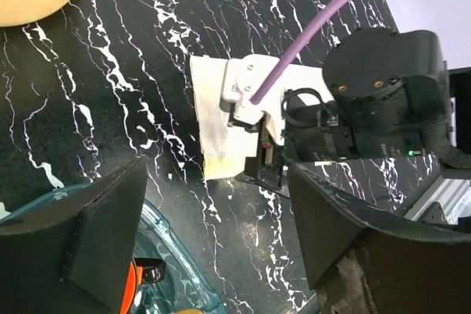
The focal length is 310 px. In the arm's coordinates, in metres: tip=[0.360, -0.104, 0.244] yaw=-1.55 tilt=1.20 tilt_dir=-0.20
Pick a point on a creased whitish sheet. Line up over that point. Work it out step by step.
Creased whitish sheet: at (225, 145)
Where the gripper would land: (116, 194)
Offset right in the picture ≈ 0.141 m
Offset up in the picture ≈ 0.073 m
Picture right, in the arm's axes = (cos(yaw), sin(yaw)) = (cos(-1.55), sin(-1.55)) = (0.021, -1.000)
Picture up, in the arm's axes = (-sin(yaw), cos(yaw)) = (1.000, 0.021)
Move = offset right × picture right + offset up × picture up = 0.141 × (0.021, -1.000) + 0.073 × (1.000, 0.021) = (0.076, -0.139) m
Goal = tip + move = (0.360, -0.104) + (0.076, -0.139) = (0.436, -0.243) m
Distance to move = √(0.076² + (-0.139)²) = 0.158 m
Lined up to begin with (within 0.02 m)? 0.158 ≥ 0.02, so no
